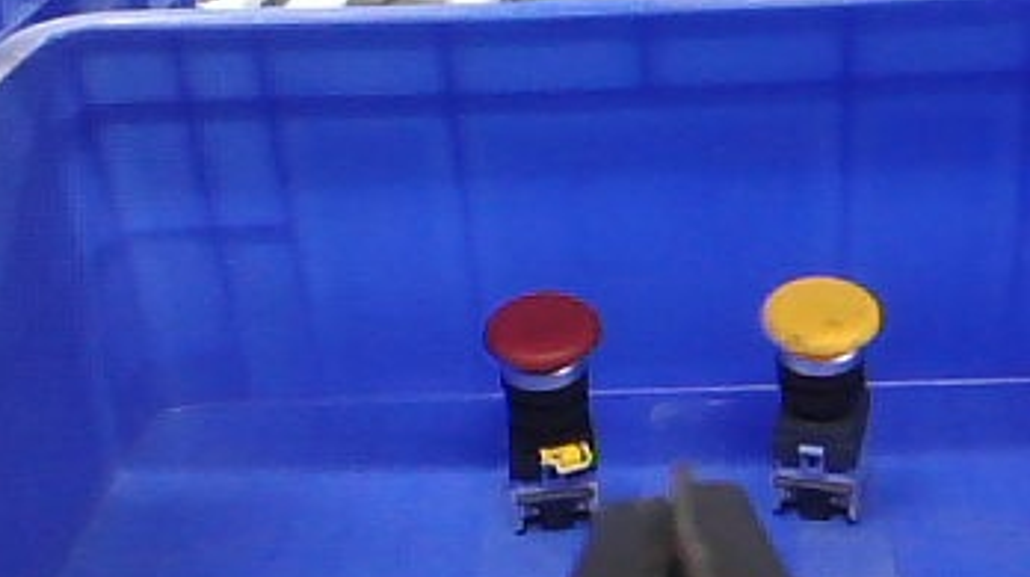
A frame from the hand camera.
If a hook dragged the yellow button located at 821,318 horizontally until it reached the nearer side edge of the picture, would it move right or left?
Right
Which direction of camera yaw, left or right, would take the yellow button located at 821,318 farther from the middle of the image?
Left
